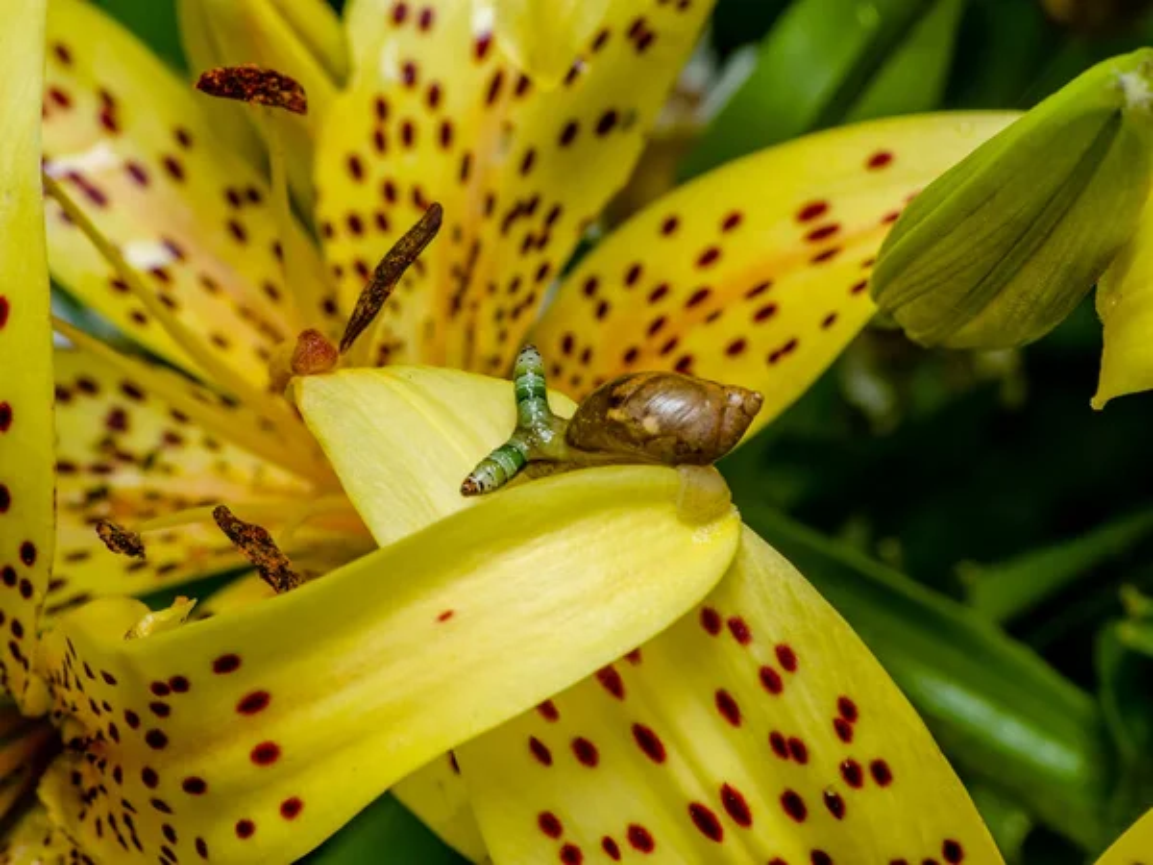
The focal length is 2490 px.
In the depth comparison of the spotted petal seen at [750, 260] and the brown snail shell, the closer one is the brown snail shell.
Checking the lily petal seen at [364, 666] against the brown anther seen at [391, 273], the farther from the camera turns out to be the brown anther.
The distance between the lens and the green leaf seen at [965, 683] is 20.4 cm.
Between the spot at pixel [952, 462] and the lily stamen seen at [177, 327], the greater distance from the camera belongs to the spot at pixel [952, 462].
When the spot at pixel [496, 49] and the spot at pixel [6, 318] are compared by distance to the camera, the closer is the spot at pixel [6, 318].
